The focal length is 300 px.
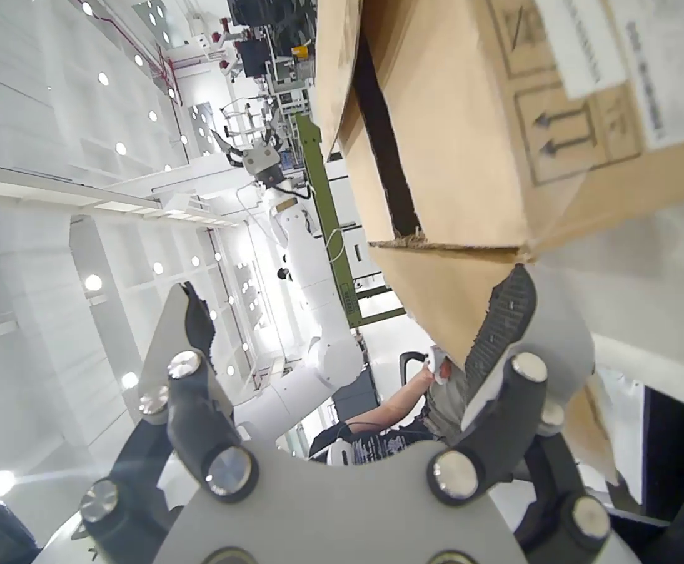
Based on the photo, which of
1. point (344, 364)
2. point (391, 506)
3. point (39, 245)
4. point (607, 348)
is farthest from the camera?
point (39, 245)

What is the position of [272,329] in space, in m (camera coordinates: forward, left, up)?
(7.694, 1.810, -1.199)

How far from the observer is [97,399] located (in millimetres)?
4355

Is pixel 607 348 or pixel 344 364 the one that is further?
pixel 344 364

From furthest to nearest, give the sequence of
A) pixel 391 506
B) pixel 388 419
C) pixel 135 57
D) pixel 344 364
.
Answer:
pixel 135 57 > pixel 388 419 > pixel 344 364 > pixel 391 506

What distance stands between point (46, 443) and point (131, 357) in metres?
1.549

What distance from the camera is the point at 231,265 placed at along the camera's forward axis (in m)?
7.730

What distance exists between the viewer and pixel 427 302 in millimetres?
236

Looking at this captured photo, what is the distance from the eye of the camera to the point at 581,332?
0.246 feet

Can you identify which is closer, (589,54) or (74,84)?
(589,54)

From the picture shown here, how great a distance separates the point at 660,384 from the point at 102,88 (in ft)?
23.106

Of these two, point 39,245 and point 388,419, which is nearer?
point 388,419

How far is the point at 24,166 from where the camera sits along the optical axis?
11.441 feet

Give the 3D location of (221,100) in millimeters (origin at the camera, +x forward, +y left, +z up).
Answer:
(6004, 2572, 3782)

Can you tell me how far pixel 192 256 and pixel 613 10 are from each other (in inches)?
309.80

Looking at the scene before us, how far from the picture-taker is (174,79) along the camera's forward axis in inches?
245.81

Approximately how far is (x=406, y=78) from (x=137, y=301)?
20.864 feet

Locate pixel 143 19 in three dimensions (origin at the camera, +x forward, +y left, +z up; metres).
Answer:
(5.216, 3.870, 5.067)

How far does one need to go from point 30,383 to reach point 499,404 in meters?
5.377

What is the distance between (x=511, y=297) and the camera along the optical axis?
8.9 cm

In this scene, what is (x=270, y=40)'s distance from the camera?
3.216 metres

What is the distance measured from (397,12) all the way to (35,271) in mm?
5588

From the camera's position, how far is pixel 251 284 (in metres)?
7.723
